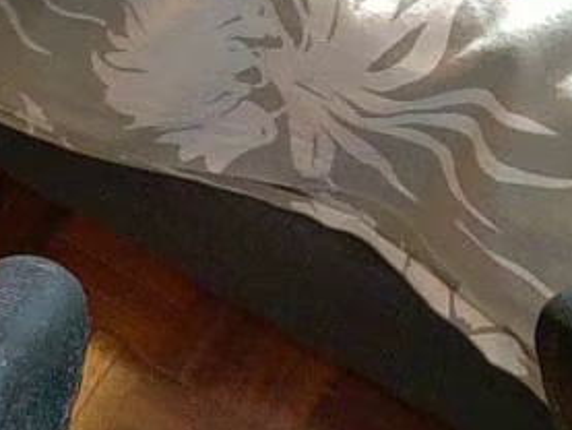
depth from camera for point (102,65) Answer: I'd estimate 13.8 in.
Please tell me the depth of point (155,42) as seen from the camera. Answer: Estimated at 12.8 in.
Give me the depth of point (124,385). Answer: The depth is 25.2 in.
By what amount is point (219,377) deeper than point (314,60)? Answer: Point (219,377) sits 13.5 in further back.
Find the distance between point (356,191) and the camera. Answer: Roughly 14.3 in.
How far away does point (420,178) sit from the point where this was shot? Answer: Depth: 12.7 in.
